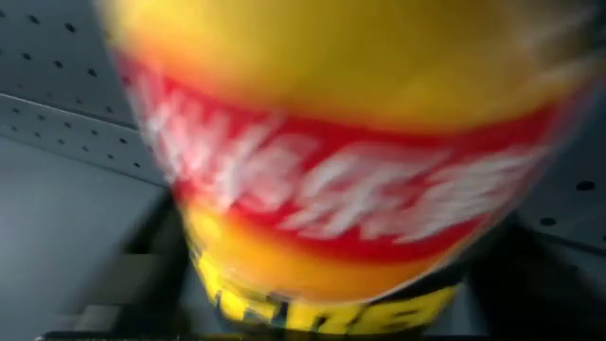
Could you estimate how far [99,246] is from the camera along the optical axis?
0.240 meters

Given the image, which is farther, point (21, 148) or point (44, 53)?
point (21, 148)

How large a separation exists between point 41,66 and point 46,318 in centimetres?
16.5

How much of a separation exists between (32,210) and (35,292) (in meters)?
0.085

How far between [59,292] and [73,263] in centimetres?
2.2

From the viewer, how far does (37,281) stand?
0.724 feet

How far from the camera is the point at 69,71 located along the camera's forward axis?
19.5 cm

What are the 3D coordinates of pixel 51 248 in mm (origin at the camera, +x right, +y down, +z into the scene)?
(-196, 62, 240)

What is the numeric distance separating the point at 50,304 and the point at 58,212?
0.286 ft

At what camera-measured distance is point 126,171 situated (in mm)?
276

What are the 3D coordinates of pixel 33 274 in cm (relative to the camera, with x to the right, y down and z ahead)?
(-19.6, 7.7, 22.5)

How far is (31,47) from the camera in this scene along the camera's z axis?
0.190 metres

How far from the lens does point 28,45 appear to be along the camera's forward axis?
7.49 inches

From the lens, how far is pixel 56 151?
11.56 inches

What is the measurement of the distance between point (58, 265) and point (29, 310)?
3.2cm

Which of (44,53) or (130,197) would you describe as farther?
(130,197)

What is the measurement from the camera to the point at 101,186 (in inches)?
11.00

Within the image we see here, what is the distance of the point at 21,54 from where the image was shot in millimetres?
198

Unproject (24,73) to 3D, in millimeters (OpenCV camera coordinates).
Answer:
(-193, -67, 214)
